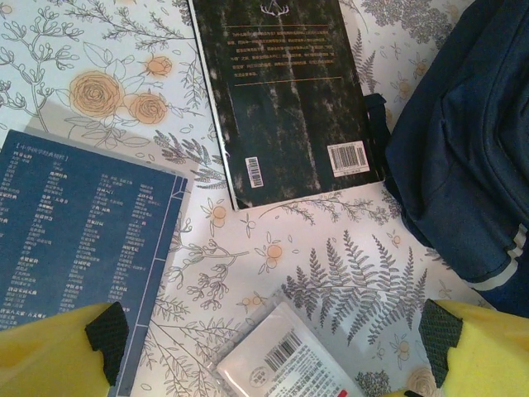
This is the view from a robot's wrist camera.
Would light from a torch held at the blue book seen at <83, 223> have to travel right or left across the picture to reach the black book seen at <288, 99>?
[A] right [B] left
[A] right

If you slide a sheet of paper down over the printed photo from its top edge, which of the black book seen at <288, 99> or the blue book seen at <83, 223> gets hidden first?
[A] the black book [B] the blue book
[A] the black book

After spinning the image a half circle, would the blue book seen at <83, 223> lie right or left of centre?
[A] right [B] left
[A] right

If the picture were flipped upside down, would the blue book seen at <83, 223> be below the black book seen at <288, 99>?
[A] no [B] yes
[A] no

